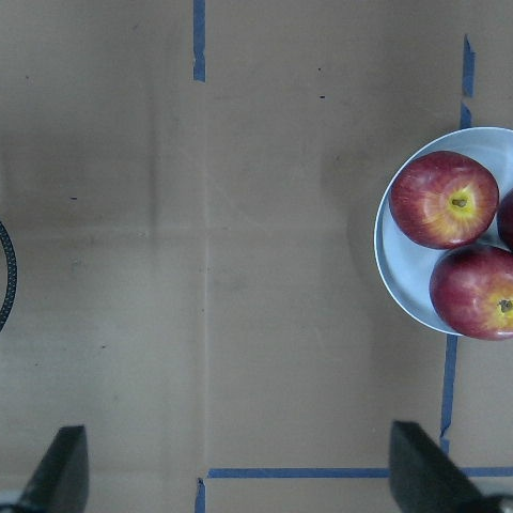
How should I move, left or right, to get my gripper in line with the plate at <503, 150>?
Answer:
I'm going with right.
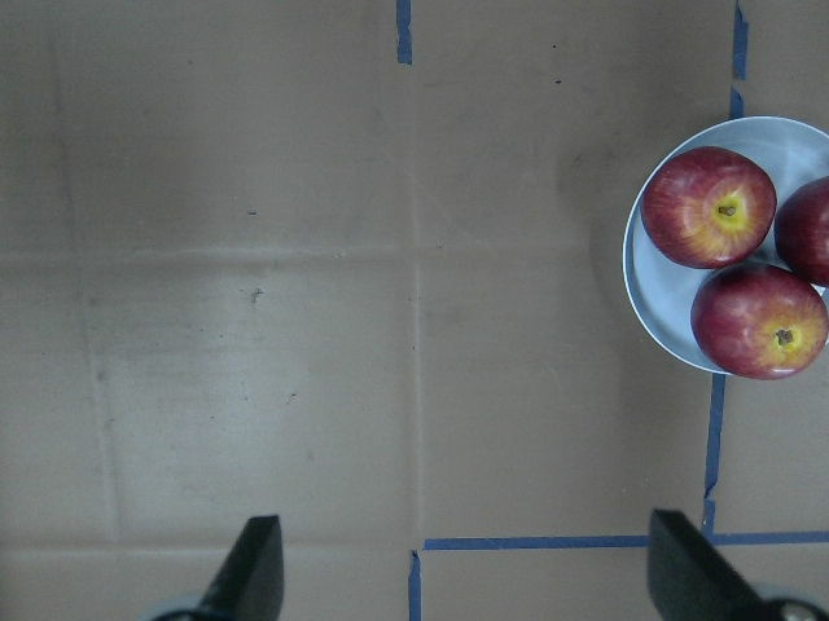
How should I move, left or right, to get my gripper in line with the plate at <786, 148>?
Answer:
I'm going with right.
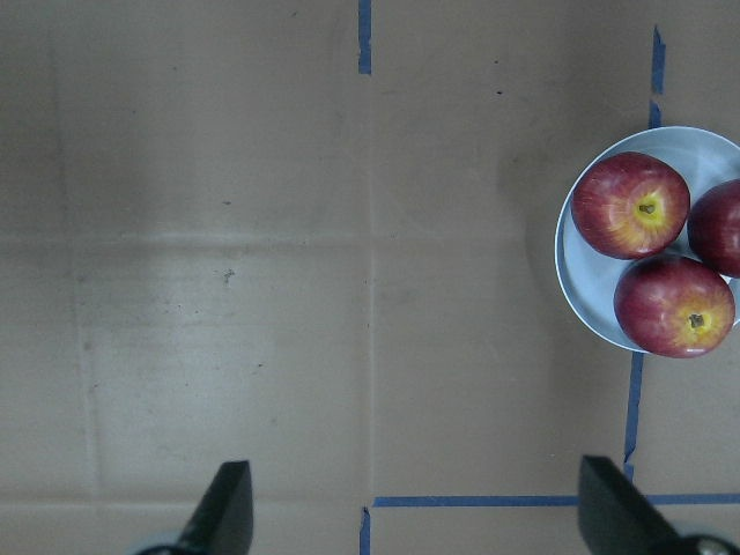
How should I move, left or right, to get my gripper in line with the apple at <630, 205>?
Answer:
I'm going with right.
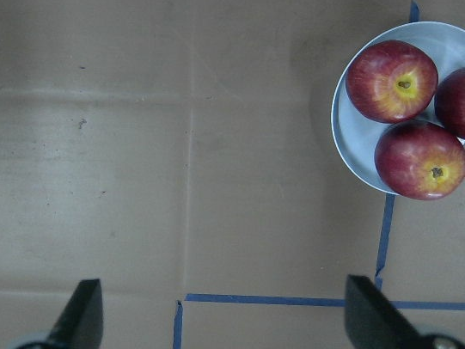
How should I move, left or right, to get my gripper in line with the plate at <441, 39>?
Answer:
I'm going with right.
